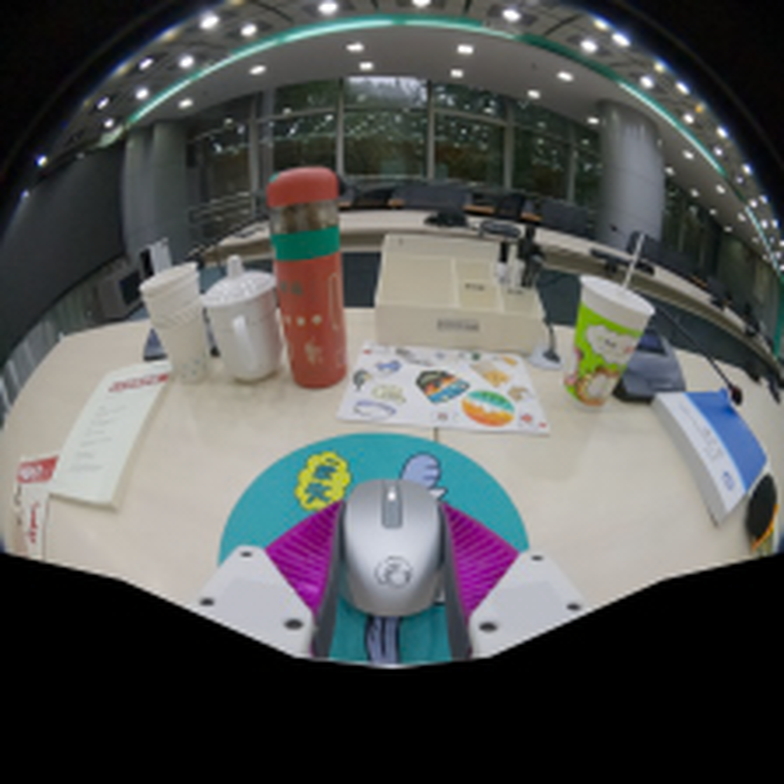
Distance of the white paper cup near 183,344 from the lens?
30.4 centimeters
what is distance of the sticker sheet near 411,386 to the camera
32.9 centimeters
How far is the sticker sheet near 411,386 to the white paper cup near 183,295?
28.0 centimeters
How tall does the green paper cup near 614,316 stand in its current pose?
13.5 centimeters
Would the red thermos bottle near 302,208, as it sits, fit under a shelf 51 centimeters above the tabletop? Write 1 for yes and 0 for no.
1
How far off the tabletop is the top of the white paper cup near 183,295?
12.4 centimeters
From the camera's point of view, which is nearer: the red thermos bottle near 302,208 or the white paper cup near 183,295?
the red thermos bottle
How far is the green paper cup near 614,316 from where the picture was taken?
22.4 centimeters
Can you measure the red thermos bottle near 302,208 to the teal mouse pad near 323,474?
22.1 centimeters
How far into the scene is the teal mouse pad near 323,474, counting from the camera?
23.5 centimeters
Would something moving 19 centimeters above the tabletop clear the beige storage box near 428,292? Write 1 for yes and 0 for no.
1
